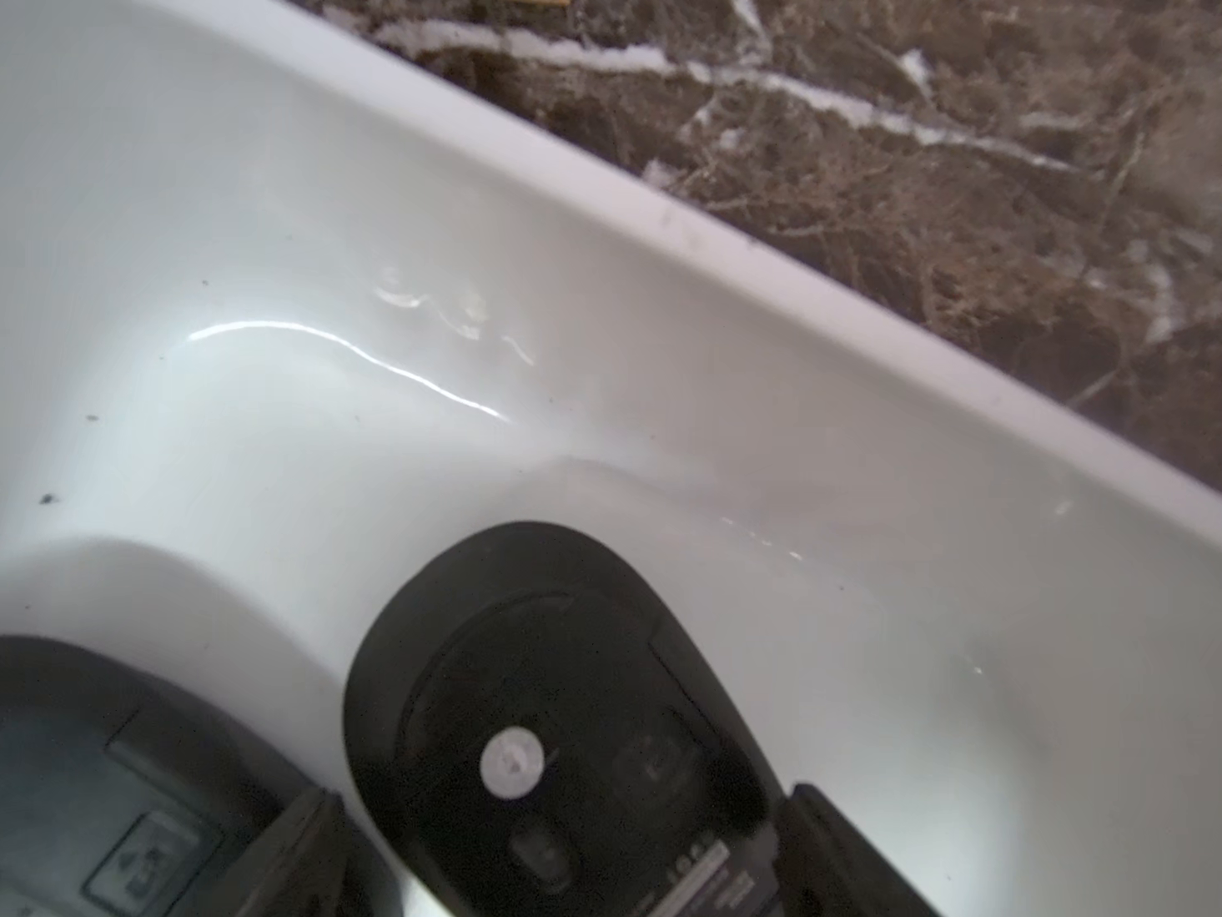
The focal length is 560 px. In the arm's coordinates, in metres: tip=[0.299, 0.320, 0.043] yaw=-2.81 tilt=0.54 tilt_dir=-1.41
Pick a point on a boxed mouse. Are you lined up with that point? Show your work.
Boxed mouse: at (572, 763)
Spot straight below the gripper: (555, 822)
Error right in the image ≈ 0.002 m
Error up in the image ≈ 0.010 m
Image right, in the arm's axes = (cos(yaw), sin(yaw)) = (cos(-2.81), sin(-2.81)) = (-0.946, -0.326)
Image up, in the arm's axes = (-sin(yaw), cos(yaw)) = (0.326, -0.946)
Move = error right × image right + error up × image up = 0.002 × (-0.946, -0.326) + 0.010 × (0.326, -0.946) = (0.001, -0.010) m
Target = tip + move = (0.299, 0.320) + (0.001, -0.010) = (0.300, 0.310) m
Length of the move = √(0.001² + (-0.010)²) = 0.010 m
Lined up (within 0.02 m)? 0.010 < 0.02, so yes
